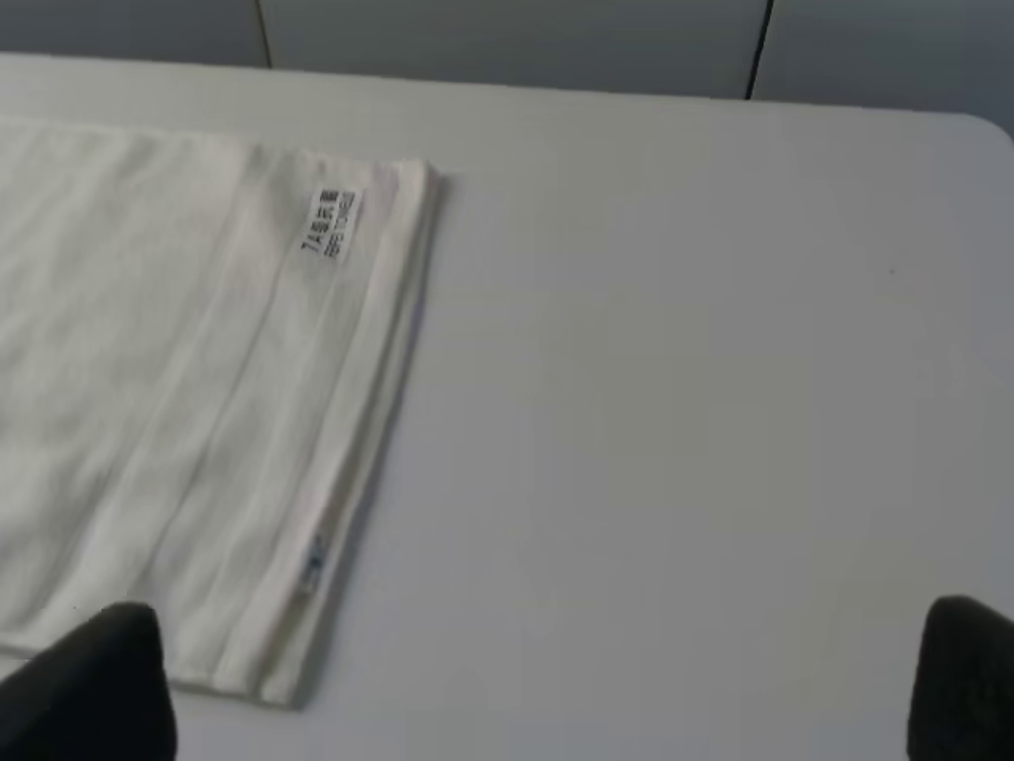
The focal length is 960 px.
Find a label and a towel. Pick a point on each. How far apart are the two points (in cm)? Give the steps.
Label: pixel (328, 229), depth ≈ 54.9 cm
Towel: pixel (209, 294), depth ≈ 51.3 cm
Gap in the image plane ≈ 6.9 cm
Depth gap = 54.9 − 51.3 = 3.6 cm
Straight-line distance = √(gap in the image plane² + depth gap²) = √(6.9² + 3.6²) = 7.8 cm
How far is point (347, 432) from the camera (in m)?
0.458
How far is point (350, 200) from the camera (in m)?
0.565
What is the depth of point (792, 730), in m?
0.382
